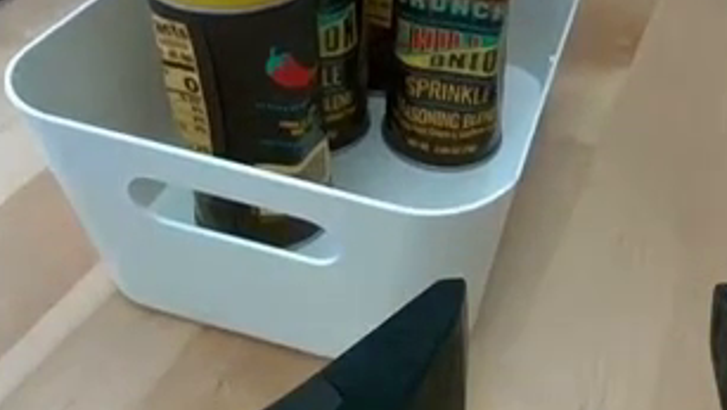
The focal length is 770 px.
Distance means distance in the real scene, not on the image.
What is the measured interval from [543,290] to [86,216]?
0.486 ft

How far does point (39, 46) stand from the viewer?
0.747 feet

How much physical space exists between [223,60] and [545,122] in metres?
0.166

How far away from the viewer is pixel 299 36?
222 mm

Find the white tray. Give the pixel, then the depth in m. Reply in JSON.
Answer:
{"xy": [119, 216], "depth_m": 0.229}

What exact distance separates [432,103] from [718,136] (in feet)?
0.472

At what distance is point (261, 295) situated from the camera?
23.4 cm

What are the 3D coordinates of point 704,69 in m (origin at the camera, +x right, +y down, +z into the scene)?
(0.174, -0.069, 0.369)

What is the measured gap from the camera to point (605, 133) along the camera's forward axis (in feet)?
1.084

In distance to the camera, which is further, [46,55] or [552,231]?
[552,231]

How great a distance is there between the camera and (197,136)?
0.811ft

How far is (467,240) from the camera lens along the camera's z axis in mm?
195

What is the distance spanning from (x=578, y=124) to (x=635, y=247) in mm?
76

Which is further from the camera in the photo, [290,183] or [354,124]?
[354,124]

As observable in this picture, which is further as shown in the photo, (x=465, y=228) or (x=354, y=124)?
(x=354, y=124)

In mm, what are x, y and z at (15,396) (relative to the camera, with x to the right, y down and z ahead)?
(-99, 55, 244)

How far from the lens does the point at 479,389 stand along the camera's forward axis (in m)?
0.241

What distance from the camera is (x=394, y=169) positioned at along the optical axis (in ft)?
1.011
